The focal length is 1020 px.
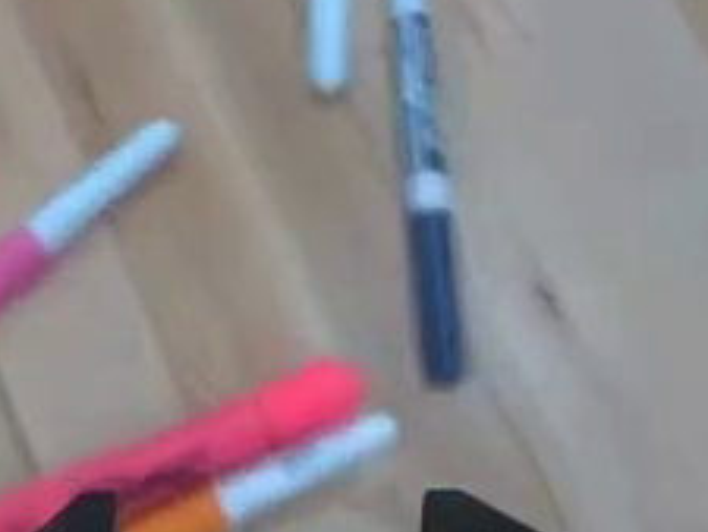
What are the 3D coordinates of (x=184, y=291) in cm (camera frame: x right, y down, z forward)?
(-4.8, 0.7, 28.5)

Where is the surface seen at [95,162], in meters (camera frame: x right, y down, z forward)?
(-0.075, -0.030, 0.293)

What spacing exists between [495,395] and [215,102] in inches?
4.51

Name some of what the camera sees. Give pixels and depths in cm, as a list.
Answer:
- pink marker [146,470]: 25.5 cm

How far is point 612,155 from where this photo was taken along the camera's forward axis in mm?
306

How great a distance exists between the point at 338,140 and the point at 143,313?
75mm

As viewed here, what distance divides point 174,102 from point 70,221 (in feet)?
0.159

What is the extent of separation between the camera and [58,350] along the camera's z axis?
277 mm

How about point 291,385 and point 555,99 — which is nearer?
point 291,385

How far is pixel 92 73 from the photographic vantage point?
300mm

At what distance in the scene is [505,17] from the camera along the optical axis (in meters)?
0.316

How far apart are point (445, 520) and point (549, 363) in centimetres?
18.8

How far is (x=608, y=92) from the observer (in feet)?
1.022

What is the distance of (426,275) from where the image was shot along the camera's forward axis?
0.284m

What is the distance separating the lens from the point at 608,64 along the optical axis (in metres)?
0.314

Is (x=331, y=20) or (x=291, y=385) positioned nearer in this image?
(x=291, y=385)

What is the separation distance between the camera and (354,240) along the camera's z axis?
0.960 ft

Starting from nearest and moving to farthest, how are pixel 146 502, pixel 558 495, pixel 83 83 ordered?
pixel 146 502
pixel 558 495
pixel 83 83
